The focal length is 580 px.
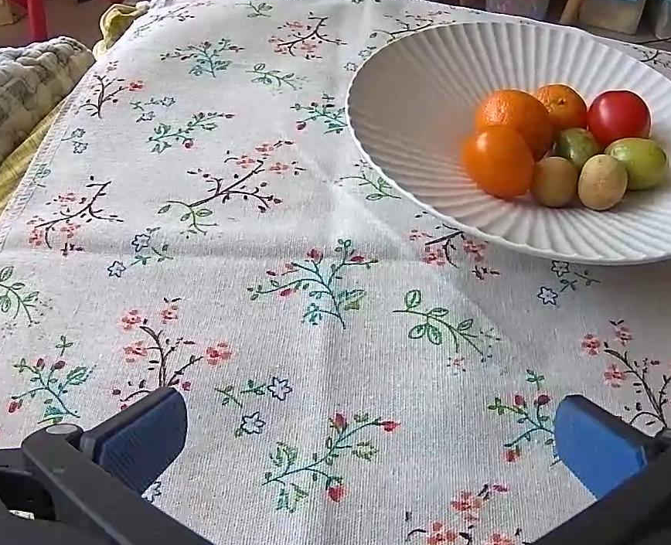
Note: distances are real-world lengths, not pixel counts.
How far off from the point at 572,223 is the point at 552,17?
43.96 inches

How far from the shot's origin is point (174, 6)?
432mm

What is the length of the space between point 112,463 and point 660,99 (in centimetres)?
34.1

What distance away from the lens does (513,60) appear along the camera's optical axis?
0.335 meters

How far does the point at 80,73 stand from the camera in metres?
0.413

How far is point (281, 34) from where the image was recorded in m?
0.402

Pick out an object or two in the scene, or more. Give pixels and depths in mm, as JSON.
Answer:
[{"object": "floral tablecloth", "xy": [272, 277], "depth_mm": 258}, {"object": "red tomato-like fruit", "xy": [618, 117], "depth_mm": 274}, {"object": "white ribbed bowl", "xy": [427, 106], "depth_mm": 307}]

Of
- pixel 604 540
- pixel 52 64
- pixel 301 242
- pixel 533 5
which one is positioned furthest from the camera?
pixel 533 5

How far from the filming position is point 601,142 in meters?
0.282

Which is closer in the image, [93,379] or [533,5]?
[93,379]

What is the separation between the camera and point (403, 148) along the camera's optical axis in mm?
273

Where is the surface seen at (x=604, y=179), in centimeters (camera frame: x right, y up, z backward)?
(12.6, 4.4, -24.9)

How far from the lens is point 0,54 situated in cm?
35.9

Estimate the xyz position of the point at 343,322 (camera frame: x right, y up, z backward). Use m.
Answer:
(0.003, -0.021, -0.241)

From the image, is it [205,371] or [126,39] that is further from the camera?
[126,39]

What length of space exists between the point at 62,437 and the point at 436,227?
21.0 centimetres

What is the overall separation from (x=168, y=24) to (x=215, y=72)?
78 millimetres

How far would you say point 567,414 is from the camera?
0.121 m
